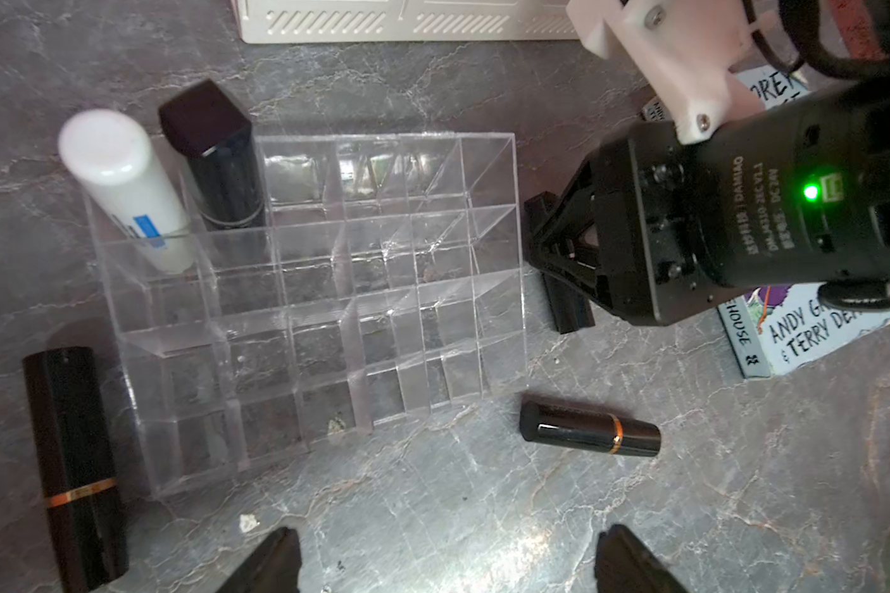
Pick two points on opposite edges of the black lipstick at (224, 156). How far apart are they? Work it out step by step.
True size: about 1.7 cm
Edge pixels: (190, 172), (253, 143)
Size in pixels = sqrt((253 - 190)^2 + (172 - 143)^2) = 69 px
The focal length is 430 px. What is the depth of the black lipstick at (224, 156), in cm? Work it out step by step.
Depth = focal length * true size / size in pixels = 430 * 1.7 / 69 = 10.6 cm
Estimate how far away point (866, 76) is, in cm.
11.6
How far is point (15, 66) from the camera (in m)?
0.180
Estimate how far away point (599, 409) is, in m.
0.249
